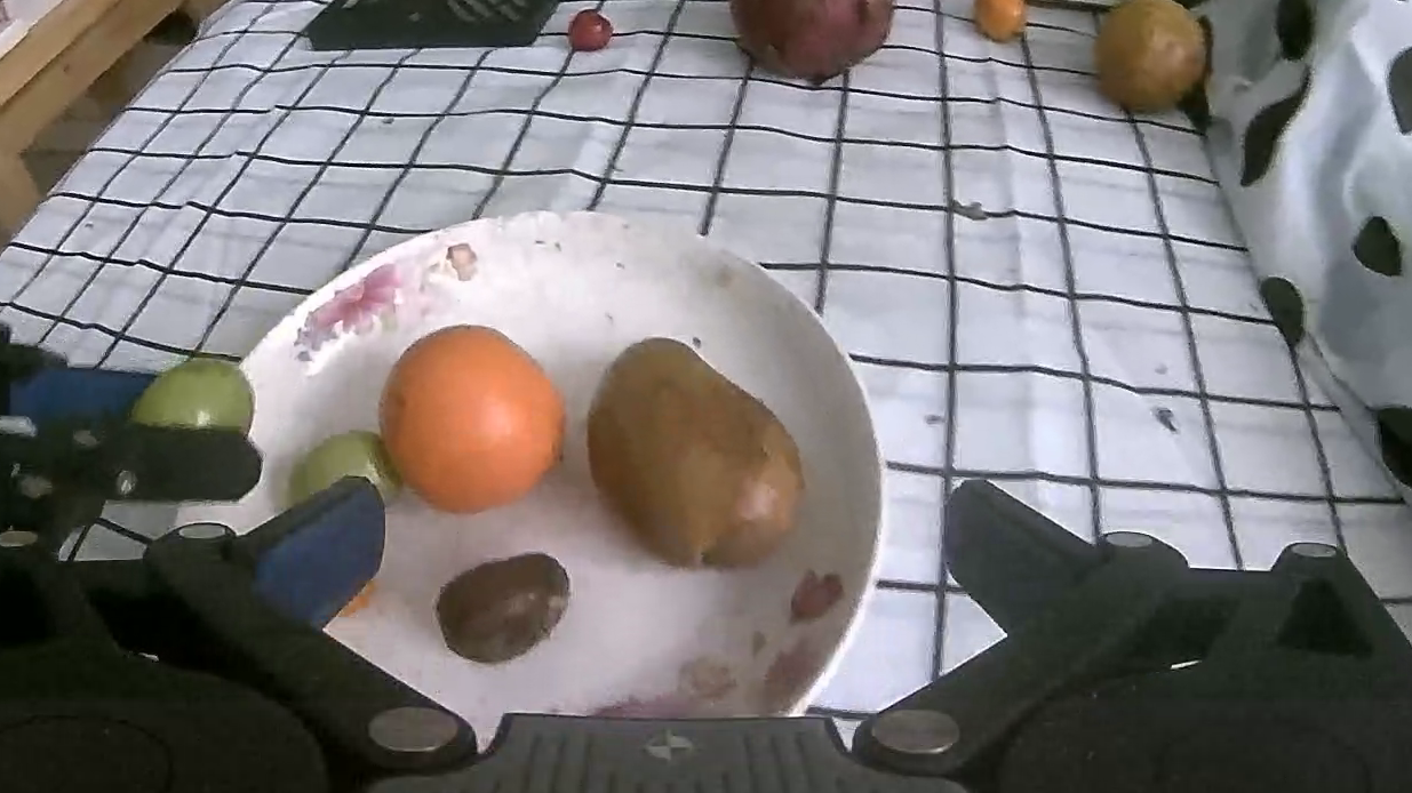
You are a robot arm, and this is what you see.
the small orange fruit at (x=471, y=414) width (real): 4.8 cm
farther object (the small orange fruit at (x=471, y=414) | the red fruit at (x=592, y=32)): The red fruit
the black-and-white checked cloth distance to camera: 29.8 cm
